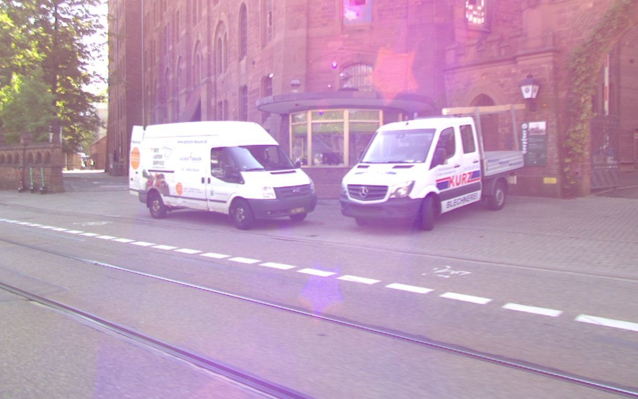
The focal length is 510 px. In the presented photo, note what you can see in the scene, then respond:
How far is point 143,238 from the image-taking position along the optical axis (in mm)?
10376

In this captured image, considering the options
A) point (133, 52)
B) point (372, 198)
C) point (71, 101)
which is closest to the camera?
point (372, 198)

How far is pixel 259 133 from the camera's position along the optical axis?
13.0m

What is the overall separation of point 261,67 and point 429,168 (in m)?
12.8

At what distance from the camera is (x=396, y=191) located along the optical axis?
10320mm

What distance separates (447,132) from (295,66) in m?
8.99

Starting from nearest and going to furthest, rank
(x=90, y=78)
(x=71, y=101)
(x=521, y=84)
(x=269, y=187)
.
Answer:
(x=269, y=187) < (x=521, y=84) < (x=71, y=101) < (x=90, y=78)

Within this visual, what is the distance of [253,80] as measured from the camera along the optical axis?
22308 mm

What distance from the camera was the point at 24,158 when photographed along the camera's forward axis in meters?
24.8

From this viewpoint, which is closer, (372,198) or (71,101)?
(372,198)

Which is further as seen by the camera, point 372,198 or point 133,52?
point 133,52

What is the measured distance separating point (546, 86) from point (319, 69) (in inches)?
303

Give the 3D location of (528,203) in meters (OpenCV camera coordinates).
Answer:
(5.66, 0.09, 14.19)

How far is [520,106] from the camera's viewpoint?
14.0 meters

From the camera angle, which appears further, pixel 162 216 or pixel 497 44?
pixel 497 44

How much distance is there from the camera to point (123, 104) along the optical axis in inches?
2078

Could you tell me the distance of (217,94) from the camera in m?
28.6

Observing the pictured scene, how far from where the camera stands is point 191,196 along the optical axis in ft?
42.1

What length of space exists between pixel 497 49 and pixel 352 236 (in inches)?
347

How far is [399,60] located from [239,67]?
9.06 metres

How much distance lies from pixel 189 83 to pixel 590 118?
25.7 meters

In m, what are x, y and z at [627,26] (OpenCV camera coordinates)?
(7.94, -4.33, 13.24)

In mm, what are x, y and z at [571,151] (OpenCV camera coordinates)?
(7005, -1307, 14528)
